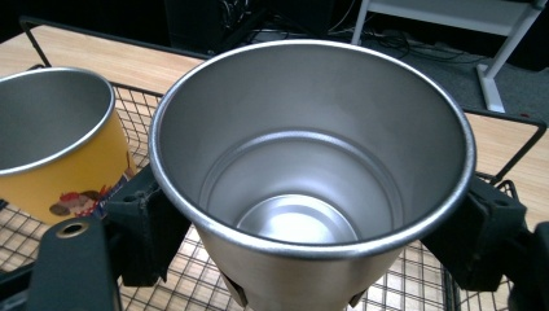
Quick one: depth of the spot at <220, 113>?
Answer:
It's 90mm away.
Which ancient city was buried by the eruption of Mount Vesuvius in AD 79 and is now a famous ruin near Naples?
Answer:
The city was Pompeii.
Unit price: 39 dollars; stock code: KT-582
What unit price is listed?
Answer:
39 dollars
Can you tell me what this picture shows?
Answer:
It shows an empty steel cup between two dark gripper fingers, with a yellow patterned cup to its left and a black wire basket on a wooden surface below.
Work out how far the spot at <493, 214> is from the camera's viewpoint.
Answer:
Approximately 62mm.
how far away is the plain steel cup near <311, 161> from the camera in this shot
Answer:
It's 112mm away.
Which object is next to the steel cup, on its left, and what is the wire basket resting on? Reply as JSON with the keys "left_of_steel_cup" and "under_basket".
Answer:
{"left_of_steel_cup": "yellow cup", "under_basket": "wooden surface"}
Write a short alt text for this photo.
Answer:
A gripper holds a shiny metal cup above a wire basket, with a yellow cup nearby.
